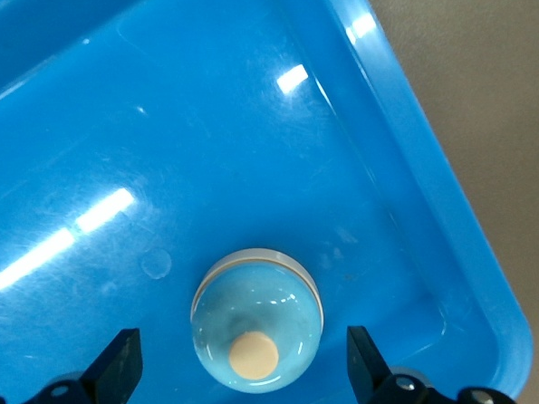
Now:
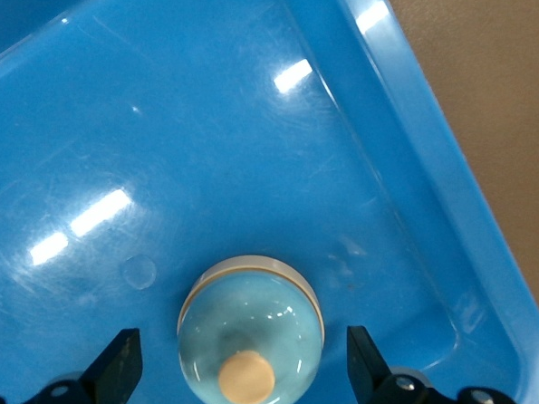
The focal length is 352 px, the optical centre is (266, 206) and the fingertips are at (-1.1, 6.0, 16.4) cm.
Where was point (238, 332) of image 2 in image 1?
[246, 315]
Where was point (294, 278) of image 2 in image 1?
[296, 268]
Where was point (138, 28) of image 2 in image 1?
[156, 41]
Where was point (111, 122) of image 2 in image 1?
[131, 127]
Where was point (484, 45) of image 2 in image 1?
[469, 59]
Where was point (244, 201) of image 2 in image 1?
[252, 199]
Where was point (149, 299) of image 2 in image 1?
[165, 287]
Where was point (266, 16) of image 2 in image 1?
[272, 33]
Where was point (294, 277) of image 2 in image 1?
[296, 268]
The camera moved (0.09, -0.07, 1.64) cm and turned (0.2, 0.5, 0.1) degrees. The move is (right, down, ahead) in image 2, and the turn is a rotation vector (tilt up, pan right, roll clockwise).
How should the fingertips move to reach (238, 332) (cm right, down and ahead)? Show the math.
Same point in image 1: (246, 315)
Lens distortion: small
With the camera's turn undone = (246, 315) rotated by (-0.2, -0.5, -0.1) degrees = (243, 316)
Disparity in y = 316 − 332 = -16 px
Pixels from centre = 316 − 206 = 110 px
Depth = (focal length × move down − pixels from centre × move ahead) ÷ disparity = (352 × (-0.07) − 110 × 1.64) ÷ (-16) = (-24.64 − 180.4) ÷ (-16) = -205.04 ÷ (-16) = 12.8 cm
Right of the camera = (x − centre x) × depth ÷ focal length = (238 − 266) × 12.8 ÷ 352 = -1.0 cm
Down from the camera = (y − centre y) × depth ÷ focal length = (332 − 206) × 12.8 ÷ 352 = 4.6 cm
From the fingertips = (right, down, depth) − fingertips = (-1.0, 4.6, 12.8) − (-1.1, 6.0, 16.4) = (0.1, -1.4, -3.6) cm
Is that point where the fingertips would close? maybe
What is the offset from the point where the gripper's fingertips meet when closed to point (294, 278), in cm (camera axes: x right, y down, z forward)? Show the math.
Same point in image 1: (296, 268)
Lens distortion: small
With the camera's turn undone = (296, 268) rotated by (-0.2, -0.5, -0.1) degrees = (293, 269)
Disparity in y = 269 − 278 = -9 px, too small to triangulate
Depth by eye ≈ 14.9 cm
Right of the camera = (x − centre x) × depth ÷ focal length = (294 − 266) × 14.9 ÷ 352 = 1.2 cm
Down from the camera = (y − centre y) × depth ÷ focal length = (278 − 206) × 14.9 ÷ 352 = 3.0 cm
From the fingertips = (right, down, depth) − fingertips = (1.2, 3.0, 14.9) − (-1.1, 6.0, 16.4) = (2.3, -3.0, -1.5) cm
Is that point where the fingertips would close? no
